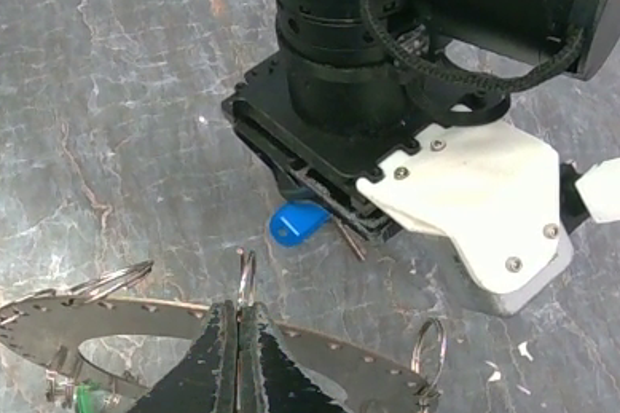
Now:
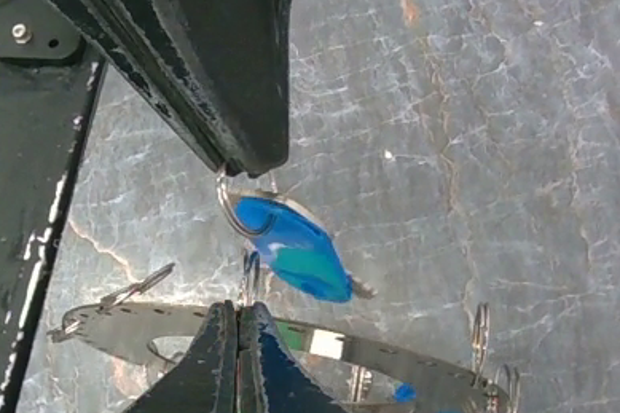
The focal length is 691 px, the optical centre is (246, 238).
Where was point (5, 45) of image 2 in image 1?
out of view
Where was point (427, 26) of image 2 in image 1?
[231, 18]
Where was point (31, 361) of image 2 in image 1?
out of view
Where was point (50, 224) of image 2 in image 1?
out of view
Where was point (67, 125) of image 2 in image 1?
out of view
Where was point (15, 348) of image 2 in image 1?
out of view
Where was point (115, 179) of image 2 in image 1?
out of view
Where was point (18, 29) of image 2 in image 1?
out of view
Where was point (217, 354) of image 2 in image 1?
on the gripper
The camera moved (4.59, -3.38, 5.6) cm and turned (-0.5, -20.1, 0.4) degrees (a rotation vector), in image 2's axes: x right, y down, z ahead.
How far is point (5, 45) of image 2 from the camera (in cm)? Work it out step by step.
In image 1: out of view, so can't triangulate
Estimated depth ≈ 39.7 cm
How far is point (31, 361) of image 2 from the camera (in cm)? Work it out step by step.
In image 1: out of view, so can't triangulate
Estimated depth ≈ 33.1 cm
